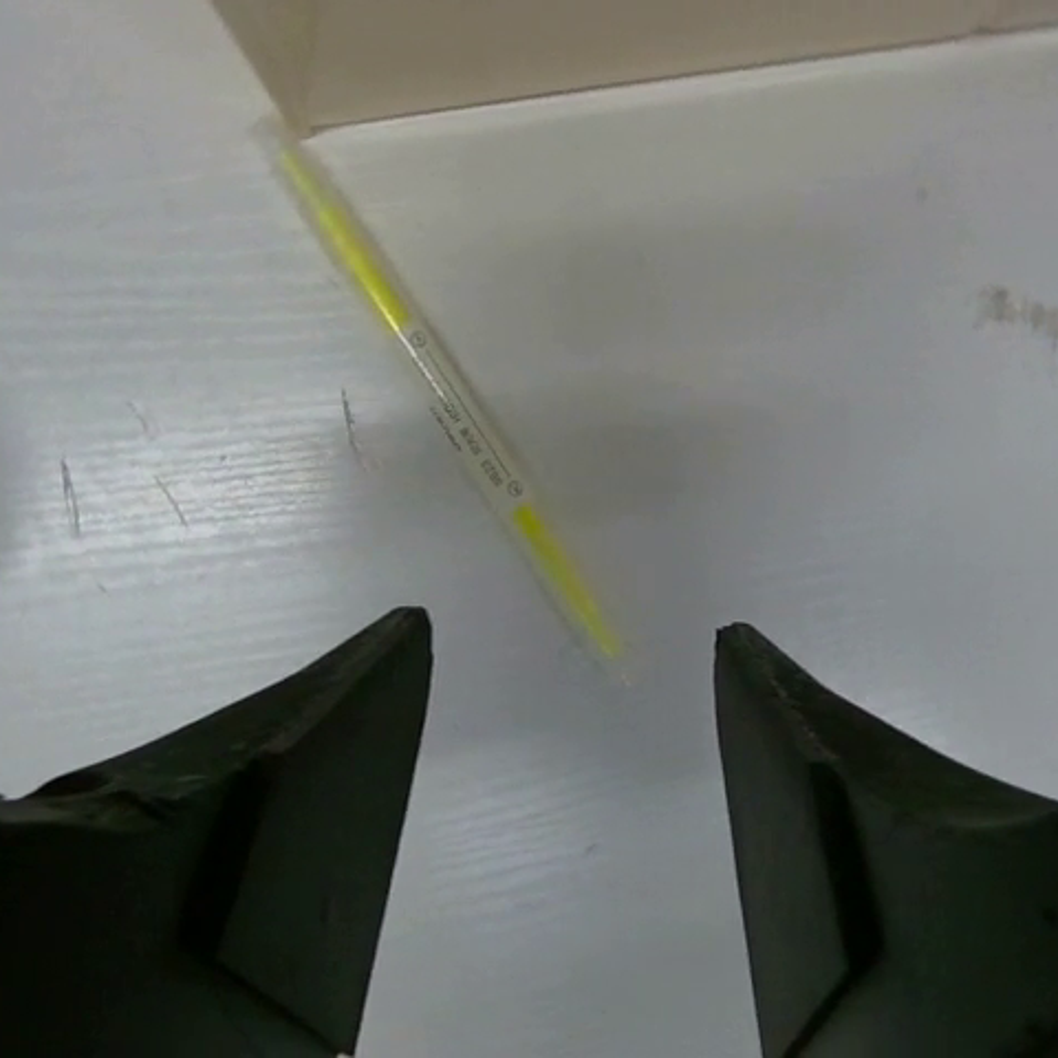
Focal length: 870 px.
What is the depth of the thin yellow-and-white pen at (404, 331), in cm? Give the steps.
Physical size ≈ 14.8 cm
Opposite edges: (272, 128), (619, 660)
Size in the image = √((619 - 272)² + (660 - 128)²) = 635 px
Distance = focal length × physical size / size in the image = 870 × 14.8 / 635 = 20.3 cm
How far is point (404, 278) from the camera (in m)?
0.201
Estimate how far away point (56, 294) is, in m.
0.189
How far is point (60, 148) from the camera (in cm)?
18.6
